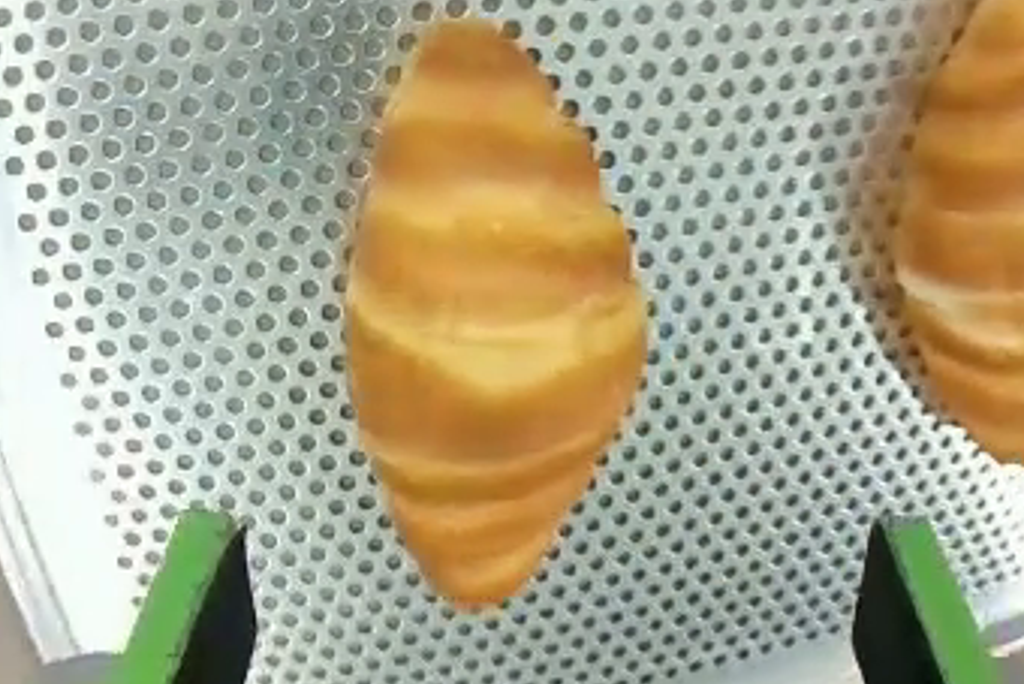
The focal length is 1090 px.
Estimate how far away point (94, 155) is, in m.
0.24
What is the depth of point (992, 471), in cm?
33.0
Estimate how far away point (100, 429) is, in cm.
26.0
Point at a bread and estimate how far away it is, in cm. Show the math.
Pixel: (495, 302)
Endpoints: (348, 321), (643, 303)
Span in pixels = √((643 - 348)² + (321 - 303)²) = 296 px
Actual span ≈ 6.5 cm
Depth = focal length × actual span / span in pixels = 1090 × 6.5 / 296 = 23.9 cm
